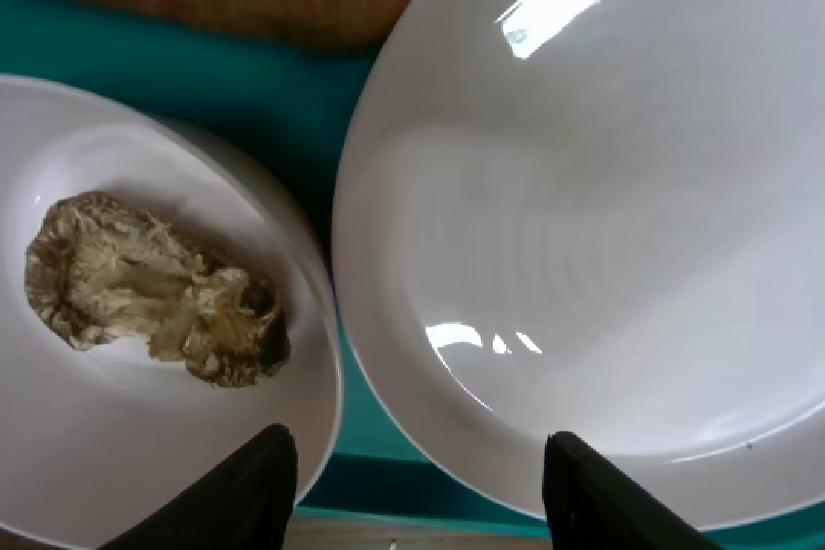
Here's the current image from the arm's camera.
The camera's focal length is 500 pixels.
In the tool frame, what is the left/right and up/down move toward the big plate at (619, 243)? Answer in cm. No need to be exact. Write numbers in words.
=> Right: six centimetres, up: two centimetres
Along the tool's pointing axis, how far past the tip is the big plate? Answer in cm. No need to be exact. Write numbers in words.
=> Six centimetres
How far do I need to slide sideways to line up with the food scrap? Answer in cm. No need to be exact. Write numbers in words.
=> Left: seven centimetres
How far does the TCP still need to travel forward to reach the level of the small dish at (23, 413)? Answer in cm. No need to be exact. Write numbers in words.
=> Four centimetres
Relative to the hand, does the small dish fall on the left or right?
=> Left
